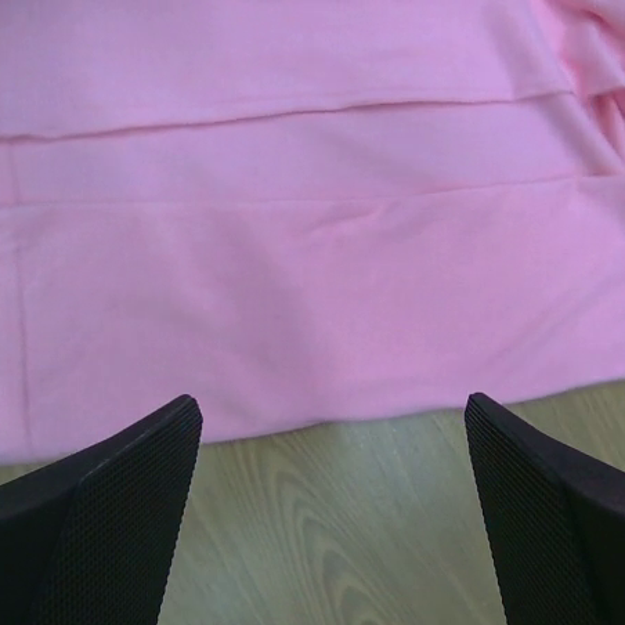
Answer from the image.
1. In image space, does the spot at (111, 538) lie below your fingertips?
yes
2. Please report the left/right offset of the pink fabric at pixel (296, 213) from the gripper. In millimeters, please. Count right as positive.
-20
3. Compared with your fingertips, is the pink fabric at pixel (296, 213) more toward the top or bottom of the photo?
top
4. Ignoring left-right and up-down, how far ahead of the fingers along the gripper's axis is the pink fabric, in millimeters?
136
